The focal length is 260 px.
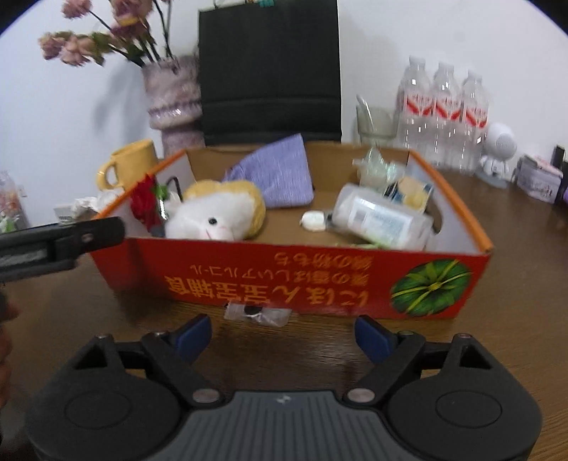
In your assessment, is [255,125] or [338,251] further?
[255,125]

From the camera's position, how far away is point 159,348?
78 mm

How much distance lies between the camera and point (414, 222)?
0.207m

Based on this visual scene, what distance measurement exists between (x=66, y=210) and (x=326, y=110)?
1.148 meters

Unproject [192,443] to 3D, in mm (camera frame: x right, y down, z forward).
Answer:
(-18, 36, 39)

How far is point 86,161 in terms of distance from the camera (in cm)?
69.1

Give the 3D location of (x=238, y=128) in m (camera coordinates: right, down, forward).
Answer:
(-0.085, -0.234, 0.438)

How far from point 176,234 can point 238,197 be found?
0.069 metres

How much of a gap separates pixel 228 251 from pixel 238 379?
86 millimetres

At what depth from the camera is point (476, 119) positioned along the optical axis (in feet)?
1.181

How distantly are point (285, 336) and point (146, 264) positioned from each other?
0.122m

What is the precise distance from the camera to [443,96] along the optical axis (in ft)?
1.189

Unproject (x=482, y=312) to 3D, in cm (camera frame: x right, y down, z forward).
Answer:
(17.8, 5.0, 18.5)

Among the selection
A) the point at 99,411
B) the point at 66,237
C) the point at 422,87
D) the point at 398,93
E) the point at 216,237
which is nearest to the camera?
the point at 99,411

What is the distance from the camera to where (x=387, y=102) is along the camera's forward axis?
447mm

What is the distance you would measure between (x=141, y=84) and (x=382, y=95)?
590mm

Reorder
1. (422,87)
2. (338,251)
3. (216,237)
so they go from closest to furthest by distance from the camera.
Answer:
1. (338,251)
2. (216,237)
3. (422,87)

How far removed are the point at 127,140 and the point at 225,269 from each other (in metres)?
0.699

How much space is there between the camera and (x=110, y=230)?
5.46 inches

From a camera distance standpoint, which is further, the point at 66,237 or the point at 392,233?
the point at 392,233

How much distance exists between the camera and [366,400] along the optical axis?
0.055 m

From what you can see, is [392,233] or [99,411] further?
[392,233]

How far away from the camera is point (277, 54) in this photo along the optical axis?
34.3 cm
